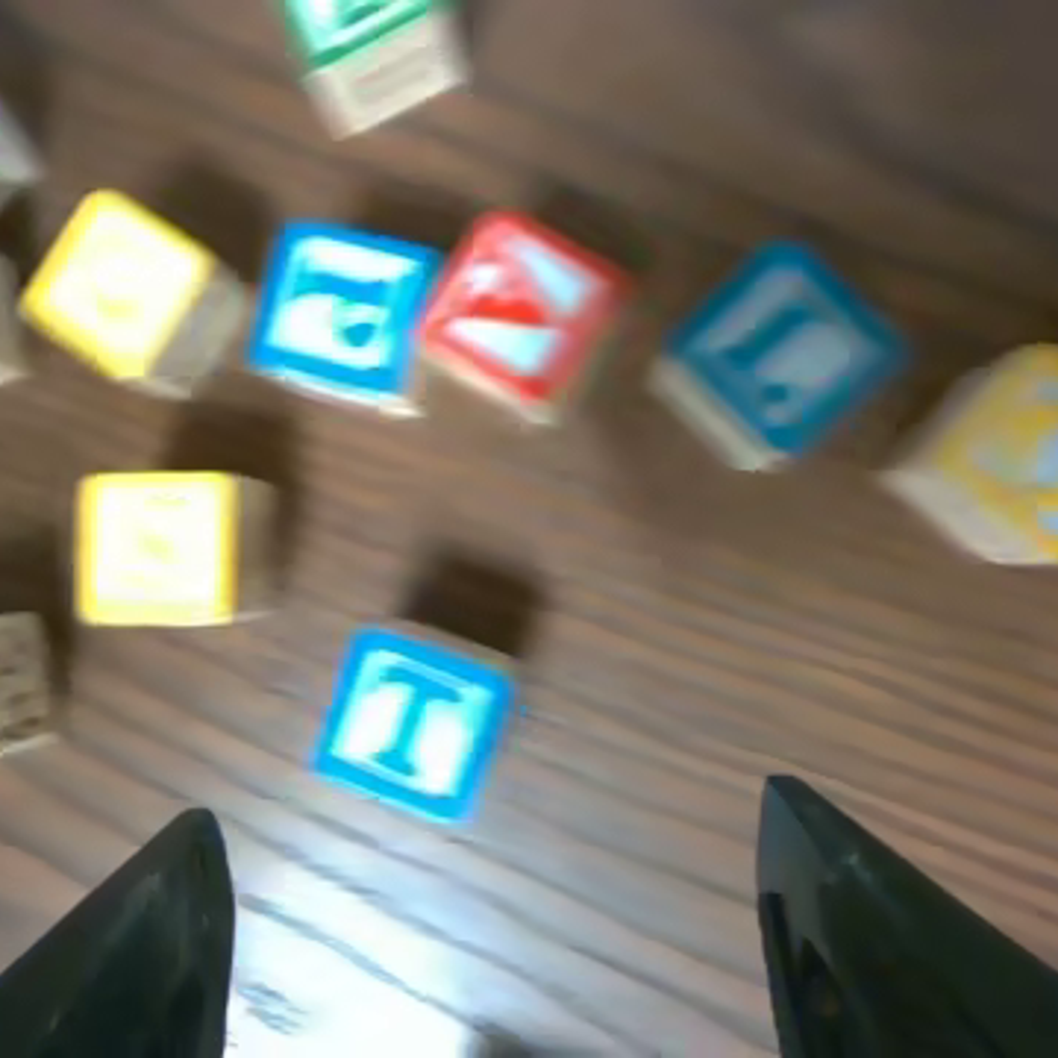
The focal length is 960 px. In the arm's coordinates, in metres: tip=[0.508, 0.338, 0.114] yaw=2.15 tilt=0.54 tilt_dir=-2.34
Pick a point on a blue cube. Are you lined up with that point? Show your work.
Blue cube: at (424, 689)
Going straight down, the gripper lands at: (535, 734)
Error right in the picture ≈ -0.019 m
Error up in the picture ≈ 0.011 m
Picture right, in the arm's axes = (cos(yaw), sin(yaw)) = (cos(2.15), sin(2.15)) = (-0.547, 0.837)
Picture up, in the arm's axes = (-sin(yaw), cos(yaw)) = (-0.837, -0.547)
Move = error right × picture right + error up × picture up = -0.019 × (-0.547, 0.837) + 0.011 × (-0.837, -0.547) = (0.001, -0.022) m
Target = tip + move = (0.508, 0.338) + (0.001, -0.022) = (0.509, 0.316) m
Length of the move = √(0.001² + (-0.022)²) = 0.022 m
Lined up (within 0.02 m)? 0.022 ≥ 0.02, so no
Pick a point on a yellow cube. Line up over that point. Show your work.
Yellow cube: at (168, 527)
Going straight down, the gripper lands at: (535, 734)
Error right in the picture ≈ -0.070 m
Error up in the picture ≈ 0.042 m
Picture right, in the arm's axes = (cos(yaw), sin(yaw)) = (cos(2.15), sin(2.15)) = (-0.547, 0.837)
Picture up, in the arm's axes = (-sin(yaw), cos(yaw)) = (-0.837, -0.547)
Move = error right × picture right + error up × picture up = -0.070 × (-0.547, 0.837) + 0.042 × (-0.837, -0.547) = (0.003, -0.082) m
Target = tip + move = (0.508, 0.338) + (0.003, -0.082) = (0.511, 0.256) m
Length of the move = √(0.003² + (-0.082)²) = 0.082 m
Lined up already (within 0.02 m)? 0.082 ≥ 0.02, so no
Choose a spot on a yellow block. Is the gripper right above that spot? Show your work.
Yellow block: at (124, 274)
Going straight down, the gripper lands at: (535, 734)
Error right in the picture ≈ -0.081 m
Error up in the picture ≈ 0.094 m
Picture right, in the arm's axes = (cos(yaw), sin(yaw)) = (cos(2.15), sin(2.15)) = (-0.547, 0.837)
Picture up, in the arm's axes = (-sin(yaw), cos(yaw)) = (-0.837, -0.547)
Move = error right × picture right + error up × picture up = -0.081 × (-0.547, 0.837) + 0.094 × (-0.837, -0.547) = (-0.034, -0.119) m
Target = tip + move = (0.508, 0.338) + (-0.034, -0.119) = (0.474, 0.219) m
Length of the move = √((-0.034)² + (-0.119)²) = 0.124 m
Lined up (within 0.02 m)? 0.124 ≥ 0.02, so no
